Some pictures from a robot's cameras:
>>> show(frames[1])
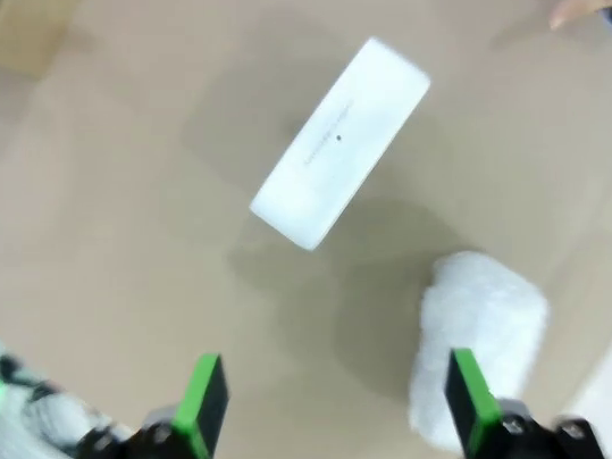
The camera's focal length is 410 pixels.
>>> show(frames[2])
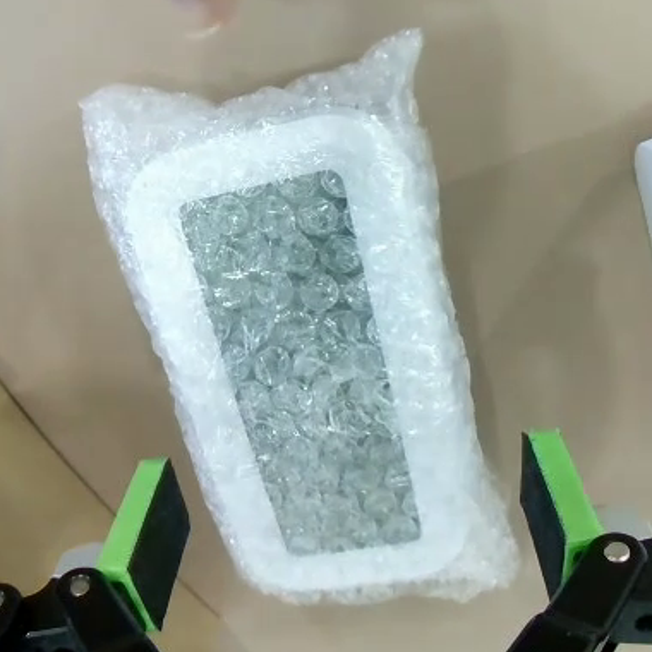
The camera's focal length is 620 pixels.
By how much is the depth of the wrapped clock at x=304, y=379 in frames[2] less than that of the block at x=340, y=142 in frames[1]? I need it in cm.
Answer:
8.2
